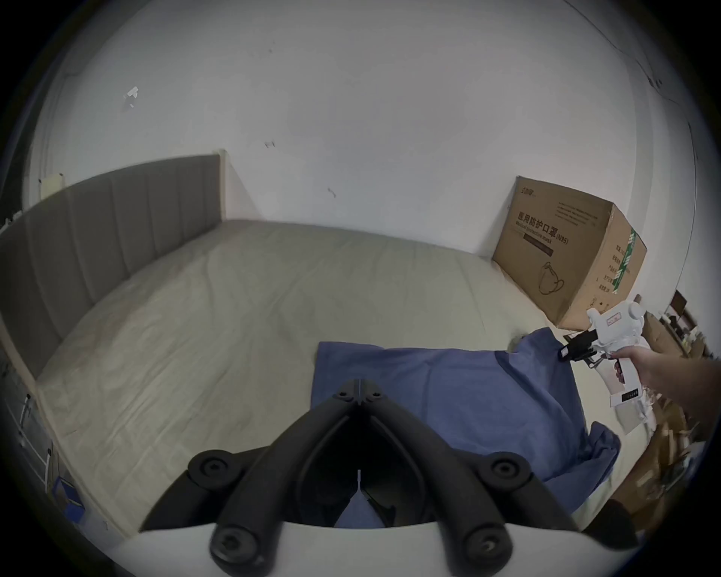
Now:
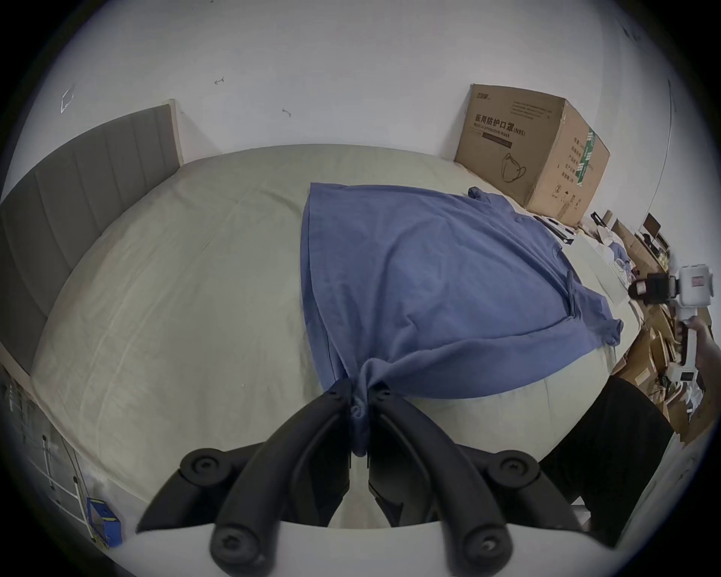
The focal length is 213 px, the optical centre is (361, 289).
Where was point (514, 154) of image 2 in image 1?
[554, 263]
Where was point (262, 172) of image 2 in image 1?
[295, 269]
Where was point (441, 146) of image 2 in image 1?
[481, 243]
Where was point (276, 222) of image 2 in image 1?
[296, 365]
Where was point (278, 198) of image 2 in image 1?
[304, 323]
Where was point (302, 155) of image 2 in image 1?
[340, 248]
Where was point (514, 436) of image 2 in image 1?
out of view
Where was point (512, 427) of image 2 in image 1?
out of view
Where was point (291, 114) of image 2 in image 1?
[335, 194]
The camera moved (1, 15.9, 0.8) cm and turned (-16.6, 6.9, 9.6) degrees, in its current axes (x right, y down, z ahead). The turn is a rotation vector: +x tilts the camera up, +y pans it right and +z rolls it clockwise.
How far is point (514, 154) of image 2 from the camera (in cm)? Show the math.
In image 1: (554, 263)
Lens distortion: too large to triangulate
Estimated depth ~ 60.8 cm
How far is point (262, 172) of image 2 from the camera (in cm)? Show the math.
In image 1: (295, 269)
Lens distortion: too large to triangulate
Estimated depth ~ 51.3 cm
